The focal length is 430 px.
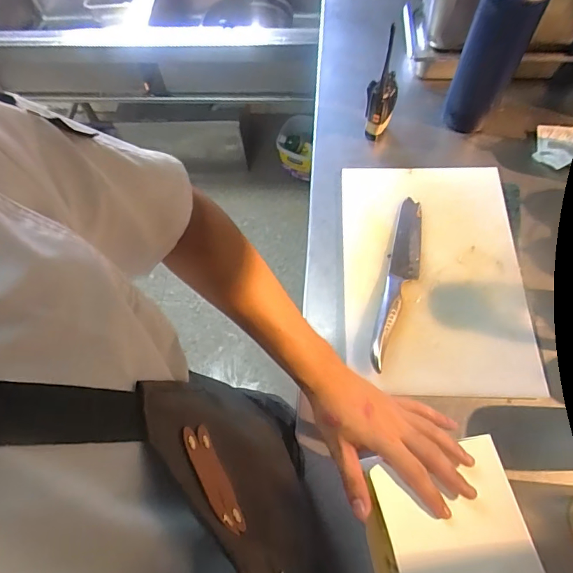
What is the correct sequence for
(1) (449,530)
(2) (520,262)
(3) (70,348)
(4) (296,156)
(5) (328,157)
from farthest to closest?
(4) (296,156) > (5) (328,157) > (2) (520,262) > (1) (449,530) > (3) (70,348)

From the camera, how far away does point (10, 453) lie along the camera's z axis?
0.538ft

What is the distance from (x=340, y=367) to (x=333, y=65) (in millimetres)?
718

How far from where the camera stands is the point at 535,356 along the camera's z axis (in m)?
0.59

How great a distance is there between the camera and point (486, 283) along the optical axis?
0.65m

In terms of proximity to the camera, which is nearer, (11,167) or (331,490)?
(11,167)

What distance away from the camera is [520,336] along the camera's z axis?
1.992 feet

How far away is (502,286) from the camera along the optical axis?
0.65 metres

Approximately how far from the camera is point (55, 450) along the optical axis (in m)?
0.18

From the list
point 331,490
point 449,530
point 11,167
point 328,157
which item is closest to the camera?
point 11,167

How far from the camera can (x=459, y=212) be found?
69.9 centimetres

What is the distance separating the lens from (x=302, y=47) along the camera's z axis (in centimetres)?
116.8

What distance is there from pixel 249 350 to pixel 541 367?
1114mm

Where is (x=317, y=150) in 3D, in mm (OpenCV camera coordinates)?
(58, -251, 803)

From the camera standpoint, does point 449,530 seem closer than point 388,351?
Yes

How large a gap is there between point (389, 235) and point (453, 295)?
0.13 m

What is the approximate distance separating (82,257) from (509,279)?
61.0cm

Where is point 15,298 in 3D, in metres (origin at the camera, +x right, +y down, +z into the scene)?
(-0.113, 0.005, 0.182)

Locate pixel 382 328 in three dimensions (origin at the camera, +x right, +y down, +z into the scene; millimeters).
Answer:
(132, 57, 596)

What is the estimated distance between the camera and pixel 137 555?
194 mm

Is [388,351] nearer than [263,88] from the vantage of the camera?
Yes

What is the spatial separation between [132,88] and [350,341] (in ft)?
3.90

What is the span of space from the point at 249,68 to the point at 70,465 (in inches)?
51.01
